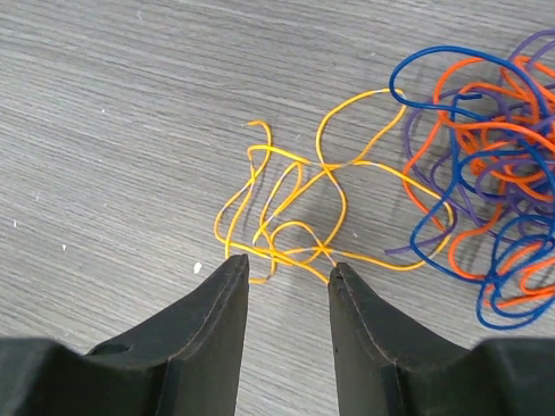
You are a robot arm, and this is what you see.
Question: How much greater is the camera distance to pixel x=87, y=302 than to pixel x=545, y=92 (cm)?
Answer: 11.1 centimetres.

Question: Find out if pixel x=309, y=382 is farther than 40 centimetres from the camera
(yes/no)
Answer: No.

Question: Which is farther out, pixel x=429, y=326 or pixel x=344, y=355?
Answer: Pixel x=429, y=326.

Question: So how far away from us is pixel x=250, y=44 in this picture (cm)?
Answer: 21.3 centimetres.

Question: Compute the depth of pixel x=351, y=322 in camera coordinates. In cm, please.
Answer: 9.0 centimetres.

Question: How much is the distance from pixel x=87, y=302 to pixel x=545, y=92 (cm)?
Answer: 23.6 centimetres.

